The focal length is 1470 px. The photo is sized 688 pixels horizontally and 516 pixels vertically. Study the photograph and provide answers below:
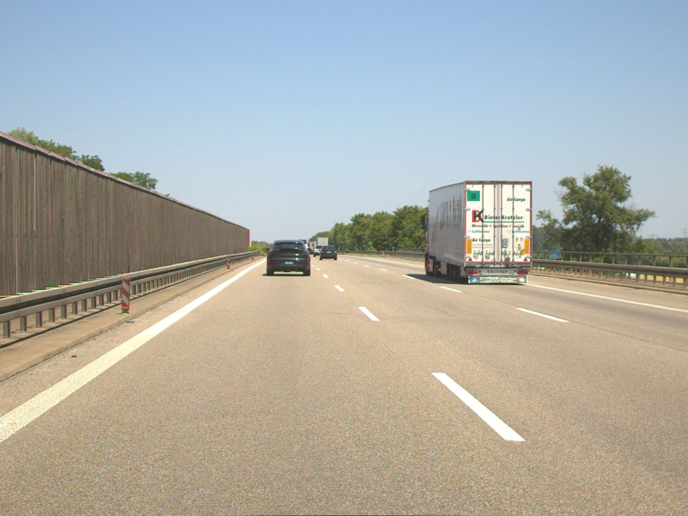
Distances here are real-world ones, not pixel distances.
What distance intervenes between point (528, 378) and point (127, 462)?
24.4ft

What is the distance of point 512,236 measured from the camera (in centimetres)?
5526

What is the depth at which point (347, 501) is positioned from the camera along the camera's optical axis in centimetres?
876

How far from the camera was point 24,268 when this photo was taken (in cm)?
2719

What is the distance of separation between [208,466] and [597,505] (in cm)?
277

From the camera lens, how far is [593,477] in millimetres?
9663

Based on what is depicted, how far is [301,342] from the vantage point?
73.1 feet

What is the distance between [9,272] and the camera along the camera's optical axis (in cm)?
2604

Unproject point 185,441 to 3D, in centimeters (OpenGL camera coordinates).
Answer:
(-121, -139, -1125)

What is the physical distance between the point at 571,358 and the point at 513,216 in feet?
118

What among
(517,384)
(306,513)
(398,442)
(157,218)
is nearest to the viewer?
(306,513)

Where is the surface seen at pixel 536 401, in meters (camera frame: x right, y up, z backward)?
(1.86, -1.38, -14.25)

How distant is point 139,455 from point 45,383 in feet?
17.3

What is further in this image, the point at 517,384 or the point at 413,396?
the point at 517,384

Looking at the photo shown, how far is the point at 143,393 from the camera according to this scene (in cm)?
1466

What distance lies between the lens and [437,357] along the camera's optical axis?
19548mm

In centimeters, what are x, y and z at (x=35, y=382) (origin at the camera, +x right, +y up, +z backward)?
(-328, -132, -1570)

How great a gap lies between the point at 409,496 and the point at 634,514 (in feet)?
4.37

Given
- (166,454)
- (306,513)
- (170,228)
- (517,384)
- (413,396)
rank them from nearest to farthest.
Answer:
(306,513) → (166,454) → (413,396) → (517,384) → (170,228)

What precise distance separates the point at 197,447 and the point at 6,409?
118 inches

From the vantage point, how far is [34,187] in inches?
1118

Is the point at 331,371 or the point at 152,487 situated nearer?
the point at 152,487

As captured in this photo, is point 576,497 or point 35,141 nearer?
point 576,497
